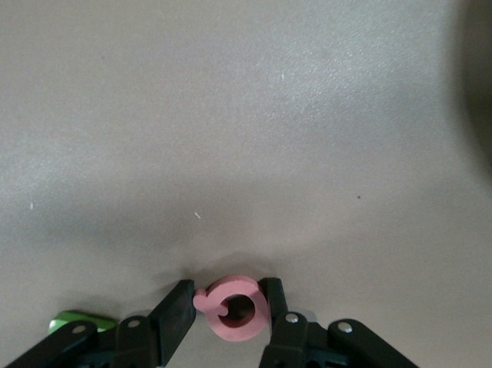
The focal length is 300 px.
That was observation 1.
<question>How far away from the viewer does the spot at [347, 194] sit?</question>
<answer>The spot at [347, 194] sits about 152 millimetres away.</answer>
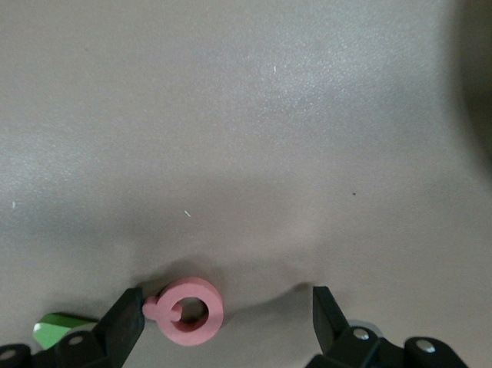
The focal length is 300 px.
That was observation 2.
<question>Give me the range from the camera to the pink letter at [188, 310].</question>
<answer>Estimated at 150 millimetres.</answer>
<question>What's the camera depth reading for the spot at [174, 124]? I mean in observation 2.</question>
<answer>Roughly 138 millimetres from the viewpoint.</answer>
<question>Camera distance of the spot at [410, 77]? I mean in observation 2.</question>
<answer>Close to 142 millimetres.</answer>
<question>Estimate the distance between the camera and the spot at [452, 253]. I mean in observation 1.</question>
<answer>Close to 160 millimetres.</answer>
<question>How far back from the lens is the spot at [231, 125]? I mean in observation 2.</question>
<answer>140 millimetres, roughly.</answer>
